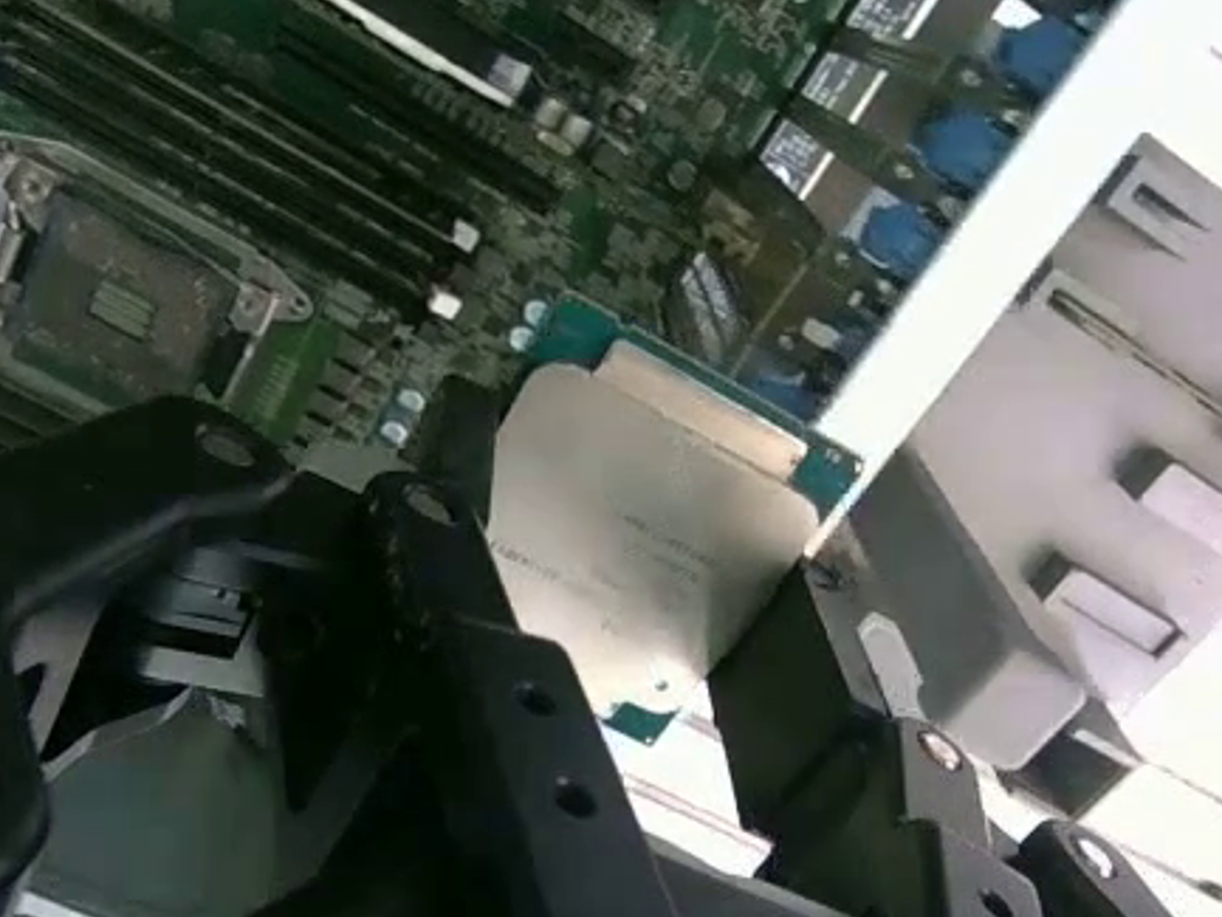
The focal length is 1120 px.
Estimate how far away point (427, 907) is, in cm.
7.4
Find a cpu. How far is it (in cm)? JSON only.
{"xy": [633, 531], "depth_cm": 14.2}
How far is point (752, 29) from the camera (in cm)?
31.3
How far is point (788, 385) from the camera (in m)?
0.239
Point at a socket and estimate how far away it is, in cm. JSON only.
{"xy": [105, 289], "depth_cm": 34.6}
